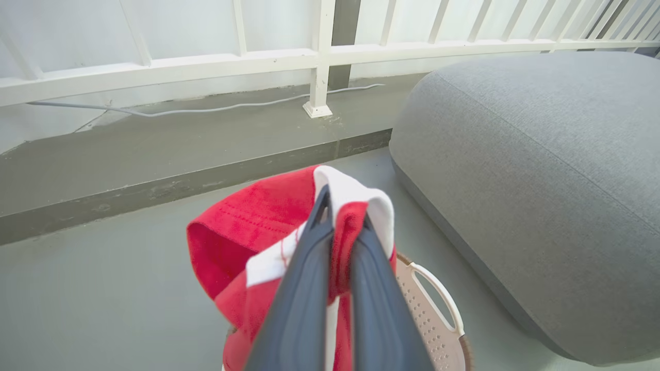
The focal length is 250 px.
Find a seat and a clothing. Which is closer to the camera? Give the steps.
Seat: pixel (541, 170), depth ≈ 33.8 cm
Clothing: pixel (242, 227), depth ≈ 13.1 cm
Comparison: 13.1 < 33.8
Closer to the camera: clothing
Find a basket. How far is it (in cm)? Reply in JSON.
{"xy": [438, 320], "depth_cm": 35.6}
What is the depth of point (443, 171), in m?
0.47
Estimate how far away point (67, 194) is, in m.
0.47
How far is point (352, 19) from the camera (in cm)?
79.9
